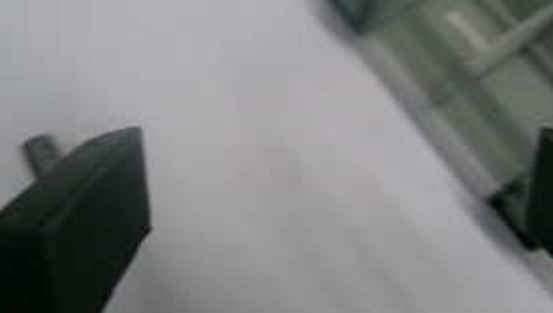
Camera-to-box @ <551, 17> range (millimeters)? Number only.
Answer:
175
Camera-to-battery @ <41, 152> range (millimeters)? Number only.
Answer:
185
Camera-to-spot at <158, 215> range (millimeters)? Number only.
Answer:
191
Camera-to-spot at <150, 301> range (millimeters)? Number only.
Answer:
182
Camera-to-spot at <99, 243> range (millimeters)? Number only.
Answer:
75
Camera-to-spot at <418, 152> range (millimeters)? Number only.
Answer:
194
